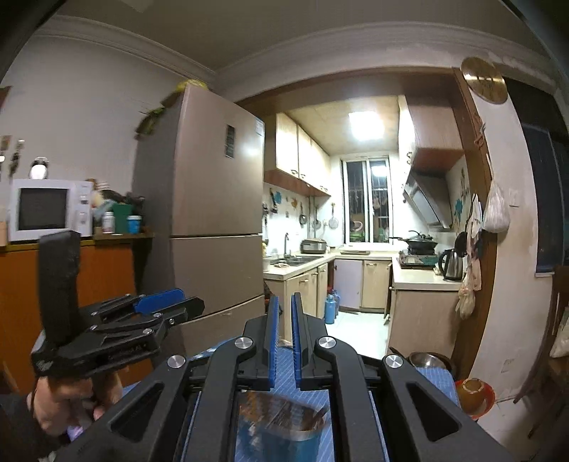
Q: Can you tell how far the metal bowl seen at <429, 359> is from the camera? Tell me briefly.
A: The depth of the metal bowl seen at <429, 359> is 104.2 cm.
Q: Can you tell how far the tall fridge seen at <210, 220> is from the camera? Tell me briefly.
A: The depth of the tall fridge seen at <210, 220> is 90.1 cm.
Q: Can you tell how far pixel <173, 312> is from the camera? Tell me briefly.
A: The depth of pixel <173, 312> is 16.1 cm.
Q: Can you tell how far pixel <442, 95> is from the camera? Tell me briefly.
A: The depth of pixel <442, 95> is 94.0 cm.
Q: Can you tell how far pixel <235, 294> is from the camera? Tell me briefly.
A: The depth of pixel <235, 294> is 103.7 cm.
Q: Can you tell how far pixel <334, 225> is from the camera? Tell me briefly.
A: The depth of pixel <334, 225> is 331.1 cm.
